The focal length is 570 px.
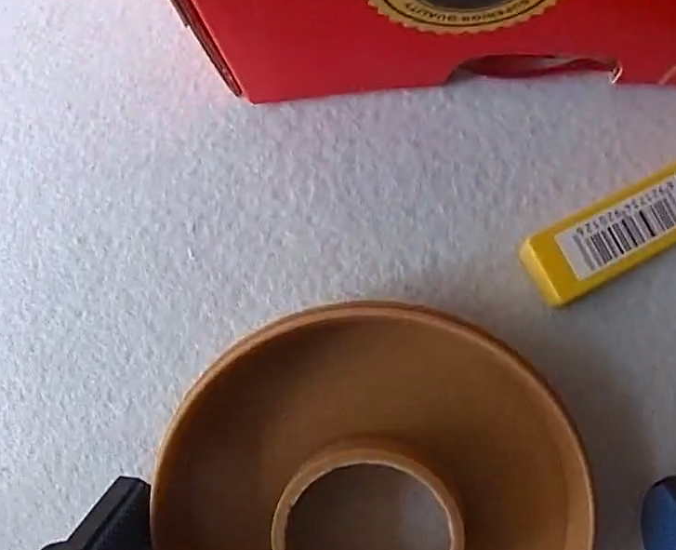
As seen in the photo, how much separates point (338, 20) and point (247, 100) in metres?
0.04

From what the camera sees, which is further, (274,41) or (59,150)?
(59,150)

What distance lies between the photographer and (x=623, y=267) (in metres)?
0.11

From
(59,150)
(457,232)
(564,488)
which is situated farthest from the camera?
(59,150)

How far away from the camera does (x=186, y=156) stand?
139 mm

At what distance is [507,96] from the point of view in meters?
0.13

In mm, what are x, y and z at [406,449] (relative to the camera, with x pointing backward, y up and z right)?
(-108, -34, 13)

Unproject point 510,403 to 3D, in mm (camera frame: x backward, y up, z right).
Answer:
(-107, -25, 34)

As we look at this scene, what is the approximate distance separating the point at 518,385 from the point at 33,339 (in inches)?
4.82

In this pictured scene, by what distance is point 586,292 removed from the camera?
0.12 metres

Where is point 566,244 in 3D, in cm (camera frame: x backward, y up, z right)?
(-11.6, 0.7, 4.9)

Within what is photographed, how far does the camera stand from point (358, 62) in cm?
11.8

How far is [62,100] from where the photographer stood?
15.0 cm

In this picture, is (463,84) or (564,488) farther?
(463,84)

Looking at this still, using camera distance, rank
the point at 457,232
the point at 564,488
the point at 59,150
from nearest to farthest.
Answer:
the point at 564,488 → the point at 457,232 → the point at 59,150

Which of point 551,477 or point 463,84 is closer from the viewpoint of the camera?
point 551,477

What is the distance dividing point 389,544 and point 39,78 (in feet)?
0.54

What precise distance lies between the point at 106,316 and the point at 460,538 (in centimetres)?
9.8

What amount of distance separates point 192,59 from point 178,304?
0.217ft

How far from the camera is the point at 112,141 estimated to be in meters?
0.14

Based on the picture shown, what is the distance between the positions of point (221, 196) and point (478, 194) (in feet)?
0.20

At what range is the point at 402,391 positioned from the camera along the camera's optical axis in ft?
0.36

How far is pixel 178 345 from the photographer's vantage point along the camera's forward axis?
132 millimetres
